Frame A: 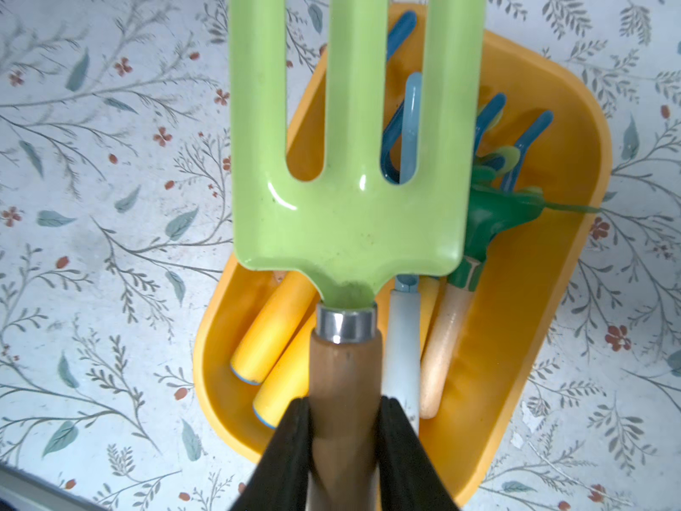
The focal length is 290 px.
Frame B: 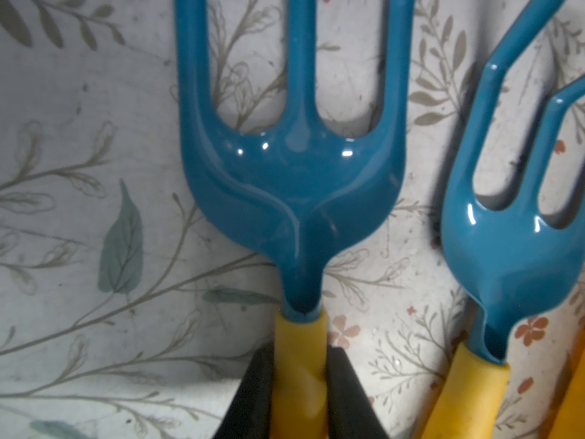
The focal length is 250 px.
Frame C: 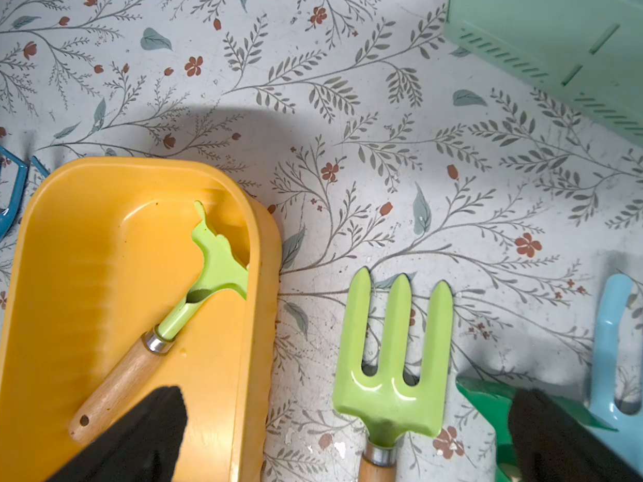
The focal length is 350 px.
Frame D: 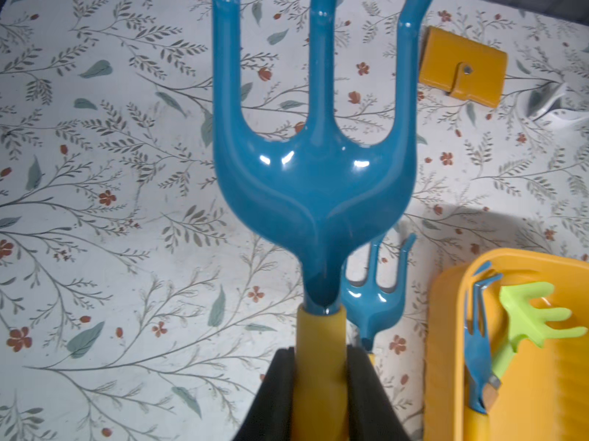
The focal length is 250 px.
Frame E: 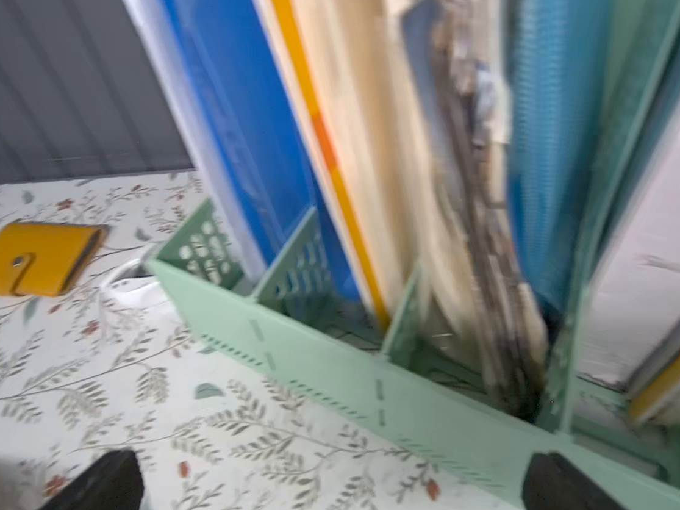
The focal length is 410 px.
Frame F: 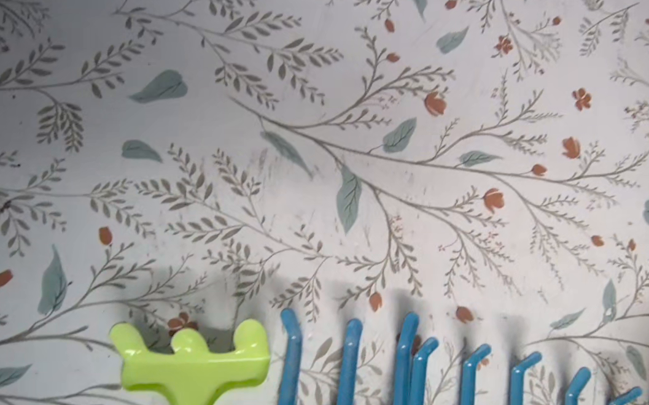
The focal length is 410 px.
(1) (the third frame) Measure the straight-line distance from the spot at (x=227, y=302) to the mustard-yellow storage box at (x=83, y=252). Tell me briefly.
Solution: 0.110 m
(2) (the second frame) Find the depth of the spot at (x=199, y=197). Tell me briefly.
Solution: Estimated at 0.082 m.
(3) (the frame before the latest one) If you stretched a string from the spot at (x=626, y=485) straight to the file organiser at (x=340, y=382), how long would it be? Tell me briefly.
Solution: About 0.138 m, straight-line.
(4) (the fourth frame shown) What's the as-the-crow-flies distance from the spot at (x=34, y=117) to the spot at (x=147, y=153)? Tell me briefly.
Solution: That's roughly 0.113 m.
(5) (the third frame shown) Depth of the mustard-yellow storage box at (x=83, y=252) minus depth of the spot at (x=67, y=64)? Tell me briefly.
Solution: Approximately -0.049 m.
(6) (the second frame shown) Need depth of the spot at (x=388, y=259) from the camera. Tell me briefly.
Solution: 0.098 m or so.
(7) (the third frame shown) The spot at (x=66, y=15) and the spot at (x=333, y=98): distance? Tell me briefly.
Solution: Close to 0.270 m.
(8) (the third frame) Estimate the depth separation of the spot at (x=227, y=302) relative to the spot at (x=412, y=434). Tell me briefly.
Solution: 0.035 m farther.
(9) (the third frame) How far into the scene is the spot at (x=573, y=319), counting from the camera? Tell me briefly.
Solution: That's 0.207 m.
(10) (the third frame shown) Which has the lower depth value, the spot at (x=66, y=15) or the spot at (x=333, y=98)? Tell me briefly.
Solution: I'd say the spot at (x=333, y=98).
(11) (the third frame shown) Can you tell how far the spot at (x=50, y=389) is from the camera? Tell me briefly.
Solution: Close to 0.264 m.
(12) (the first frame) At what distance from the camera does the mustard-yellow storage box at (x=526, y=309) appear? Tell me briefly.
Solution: It's roughly 0.161 m from the lens.
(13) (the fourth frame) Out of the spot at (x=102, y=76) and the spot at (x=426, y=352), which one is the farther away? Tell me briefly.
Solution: It would be the spot at (x=102, y=76).
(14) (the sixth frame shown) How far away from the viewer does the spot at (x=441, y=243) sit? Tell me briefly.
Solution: 0.259 m from the camera.
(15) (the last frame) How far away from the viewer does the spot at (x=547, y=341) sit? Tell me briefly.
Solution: I'd say 0.247 m.
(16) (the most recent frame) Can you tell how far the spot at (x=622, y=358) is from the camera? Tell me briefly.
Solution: It's 0.245 m away.
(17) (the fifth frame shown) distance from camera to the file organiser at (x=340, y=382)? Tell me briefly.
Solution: That's 0.242 m.
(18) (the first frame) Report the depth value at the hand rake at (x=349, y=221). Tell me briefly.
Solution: Somewhere near 0.083 m.
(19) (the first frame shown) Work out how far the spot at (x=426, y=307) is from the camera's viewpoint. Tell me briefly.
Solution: Its depth is about 0.186 m.
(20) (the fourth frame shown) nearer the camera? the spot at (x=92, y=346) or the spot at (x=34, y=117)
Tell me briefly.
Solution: The spot at (x=92, y=346).
